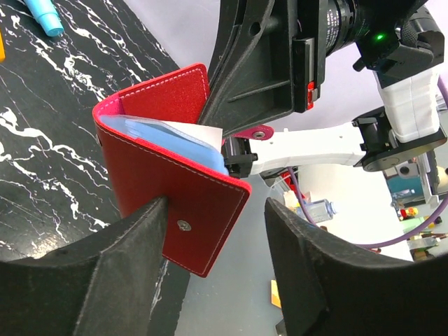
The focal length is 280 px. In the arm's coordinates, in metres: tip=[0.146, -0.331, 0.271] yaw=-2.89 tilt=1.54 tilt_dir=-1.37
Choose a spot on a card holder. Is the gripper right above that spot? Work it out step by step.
Card holder: pixel (207, 199)
Spot straight below the gripper: (23, 280)
Offset right in the picture: about -0.017 m, ignoring height (the point only appears right of the landing spot because of the viewpoint)
Offset up in the picture: about -0.009 m, ignoring height (the point only appears above the landing spot because of the viewpoint)
Picture right, in the arm's axes = (cos(yaw), sin(yaw)) = (cos(-2.89), sin(-2.89)) = (-0.969, -0.249)
Picture up, in the arm's axes = (-sin(yaw), cos(yaw)) = (0.249, -0.969)
Move = offset right * picture right + offset up * picture up = -0.017 * (-0.969, -0.249) + (-0.009) * (0.249, -0.969) = (0.014, 0.013) m
New position = tip + move = (0.146, -0.331) + (0.014, 0.013) = (0.160, -0.318) m
Length of the move = sqrt(0.014^2 + 0.013^2) = 0.019 m
Lined up (within 0.02 m)? 0.019 < 0.02, so yes
